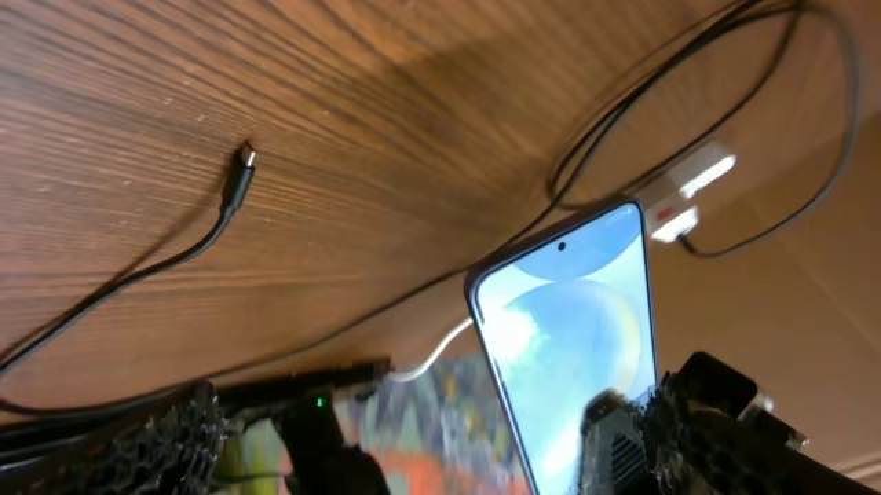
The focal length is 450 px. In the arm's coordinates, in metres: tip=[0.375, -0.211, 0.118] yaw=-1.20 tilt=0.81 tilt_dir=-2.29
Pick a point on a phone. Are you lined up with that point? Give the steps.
Phone: pixel (558, 293)
Spot straight below the gripper: (261, 18)
Offset right in the image ~ 0.057 m
Offset up in the image ~ -0.054 m
Image right, in the arm's axes = (cos(yaw), sin(yaw)) = (cos(-1.20), sin(-1.20)) = (0.362, -0.932)
Image up, in the arm's axes = (-sin(yaw), cos(yaw)) = (0.932, 0.362)
Move = offset right * image right + offset up * image up = 0.057 * (0.362, -0.932) + (-0.054) * (0.932, 0.362) = (-0.030, -0.073) m
Target = tip + move = (0.375, -0.211) + (-0.030, -0.073) = (0.345, -0.284) m
Length of the move = sqrt((-0.030)**2 + (-0.073)**2) = 0.079 m
Lined up (within 0.02 m)? 0.079 >= 0.02, so no
